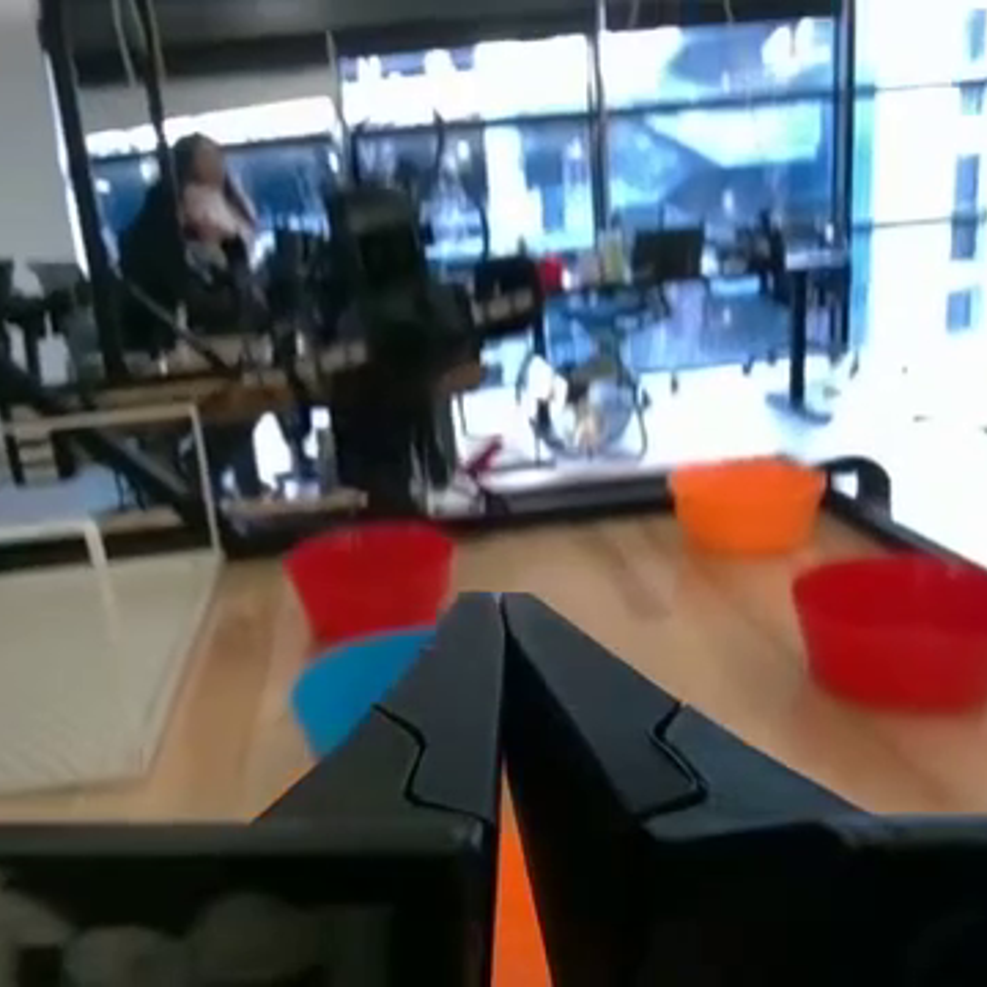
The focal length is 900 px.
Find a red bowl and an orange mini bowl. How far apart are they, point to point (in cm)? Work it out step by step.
Red bowl: pixel (914, 667), depth ≈ 44.0 cm
Orange mini bowl: pixel (744, 497), depth ≈ 68.7 cm
Difference across the image ≈ 8.2 cm
Depth difference = 68.7 - 44.0 = 24.7 cm
Total distance = sqrt(difference across the image^2 + depth difference^2) = sqrt(8.2^2 + 24.7^2) = 26.0 cm
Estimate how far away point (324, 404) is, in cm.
60.4
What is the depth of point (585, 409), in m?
4.306
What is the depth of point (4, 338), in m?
1.905
